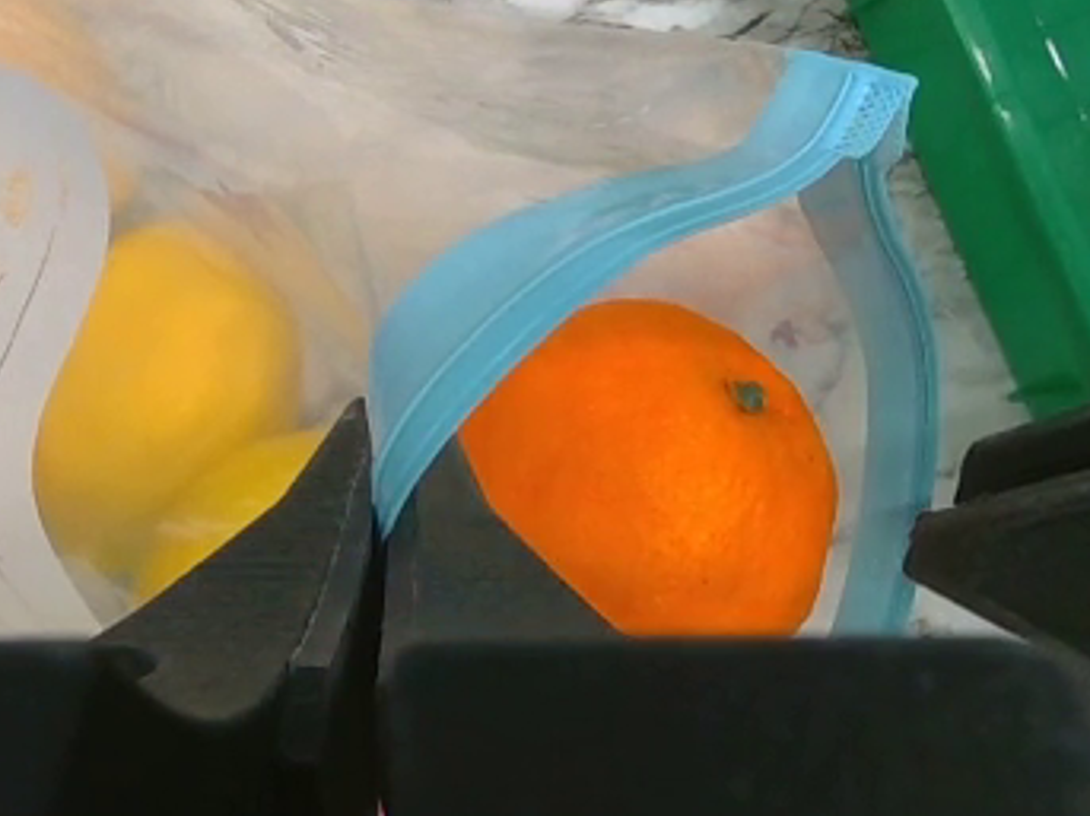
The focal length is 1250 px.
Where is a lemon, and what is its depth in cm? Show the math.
Position in the image: (185, 357)
Endpoints: (109, 568), (234, 255)
Apparent size = √((234 - 109)² + (568 - 255)²) = 337 px
Actual size ≈ 7.5 cm
Distance = focal length · actual size / apparent size = 1250 · 7.5 / 337 = 27.8 cm
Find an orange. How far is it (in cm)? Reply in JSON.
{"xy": [653, 458], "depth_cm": 20.0}
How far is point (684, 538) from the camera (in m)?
0.20
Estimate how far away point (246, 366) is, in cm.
27.4
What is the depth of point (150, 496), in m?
0.26
